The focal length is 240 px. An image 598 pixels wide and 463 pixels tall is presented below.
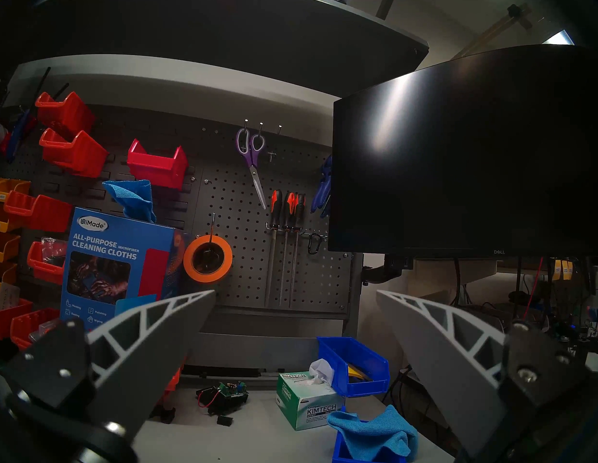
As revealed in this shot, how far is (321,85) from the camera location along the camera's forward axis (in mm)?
715

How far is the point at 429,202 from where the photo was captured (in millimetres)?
375

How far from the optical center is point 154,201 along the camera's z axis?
576mm

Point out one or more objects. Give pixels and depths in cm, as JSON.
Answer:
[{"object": "pegboard", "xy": [284, 227], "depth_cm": 63.4}]

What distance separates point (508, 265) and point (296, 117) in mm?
841

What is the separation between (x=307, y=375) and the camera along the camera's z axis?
1.821ft

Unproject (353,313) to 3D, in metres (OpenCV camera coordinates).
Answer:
(0.163, 0.244, 0.682)

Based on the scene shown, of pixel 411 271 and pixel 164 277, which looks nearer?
pixel 164 277

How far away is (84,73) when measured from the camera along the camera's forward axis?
632 mm

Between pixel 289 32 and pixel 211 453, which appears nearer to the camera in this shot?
pixel 211 453

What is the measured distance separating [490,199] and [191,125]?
708mm

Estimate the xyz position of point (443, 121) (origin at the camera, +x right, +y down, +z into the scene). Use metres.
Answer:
(0.247, -0.188, 0.370)

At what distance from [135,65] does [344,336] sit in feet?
3.765

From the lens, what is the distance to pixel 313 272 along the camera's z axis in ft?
2.187

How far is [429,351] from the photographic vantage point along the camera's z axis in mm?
72

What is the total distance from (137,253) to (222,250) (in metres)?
0.216

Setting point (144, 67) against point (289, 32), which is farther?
point (144, 67)

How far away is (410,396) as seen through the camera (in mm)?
716
